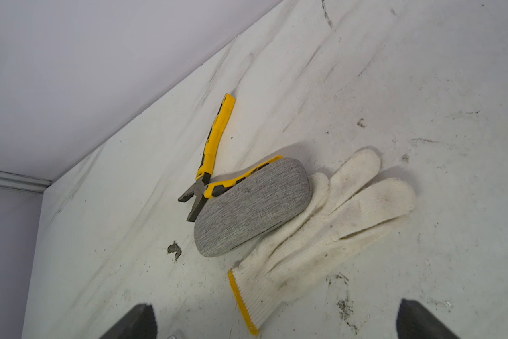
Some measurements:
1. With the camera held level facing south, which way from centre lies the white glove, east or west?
West.
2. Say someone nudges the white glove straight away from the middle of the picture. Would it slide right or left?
Right.
